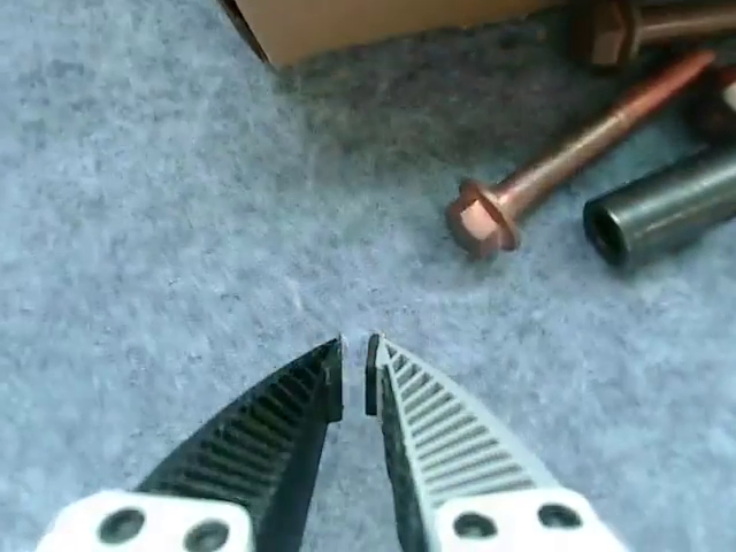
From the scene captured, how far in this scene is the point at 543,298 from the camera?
129 millimetres

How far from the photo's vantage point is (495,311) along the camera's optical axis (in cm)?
12.9

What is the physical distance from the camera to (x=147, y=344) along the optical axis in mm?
134

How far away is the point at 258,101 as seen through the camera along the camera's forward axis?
0.135 meters

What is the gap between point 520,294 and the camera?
0.129 meters

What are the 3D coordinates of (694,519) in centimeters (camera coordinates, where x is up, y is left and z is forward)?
(-5.9, -7.8, 12.4)

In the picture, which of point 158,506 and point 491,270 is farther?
point 491,270

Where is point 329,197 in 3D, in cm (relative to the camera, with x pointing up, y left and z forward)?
(2.0, 1.0, 13.2)

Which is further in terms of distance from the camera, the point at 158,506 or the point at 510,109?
the point at 510,109

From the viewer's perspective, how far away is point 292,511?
92mm

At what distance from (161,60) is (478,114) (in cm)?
8.4

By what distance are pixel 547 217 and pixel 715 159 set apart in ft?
0.121

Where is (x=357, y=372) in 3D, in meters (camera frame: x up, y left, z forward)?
(-0.024, 0.003, 0.131)

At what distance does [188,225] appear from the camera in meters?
0.134

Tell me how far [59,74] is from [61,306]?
62 mm

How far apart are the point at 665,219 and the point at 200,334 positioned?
113mm

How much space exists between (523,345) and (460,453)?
1.77 inches

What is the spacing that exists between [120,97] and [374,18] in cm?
7.1

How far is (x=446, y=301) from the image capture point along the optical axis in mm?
130

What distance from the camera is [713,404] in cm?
12.5

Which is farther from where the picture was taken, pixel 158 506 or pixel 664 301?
pixel 664 301
